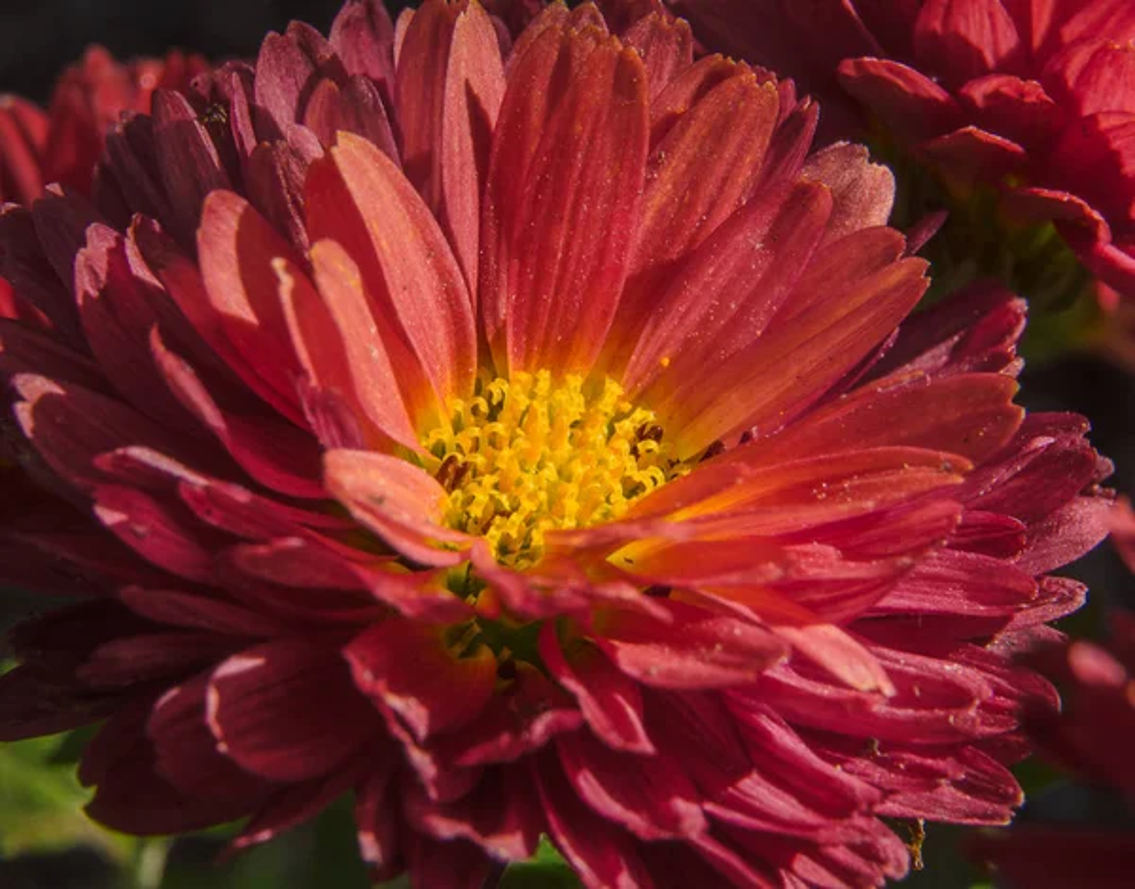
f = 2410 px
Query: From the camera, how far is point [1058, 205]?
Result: 147 millimetres
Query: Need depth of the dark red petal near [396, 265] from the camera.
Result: 137 millimetres
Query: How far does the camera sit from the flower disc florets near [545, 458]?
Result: 148 millimetres
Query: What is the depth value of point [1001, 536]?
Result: 138 millimetres
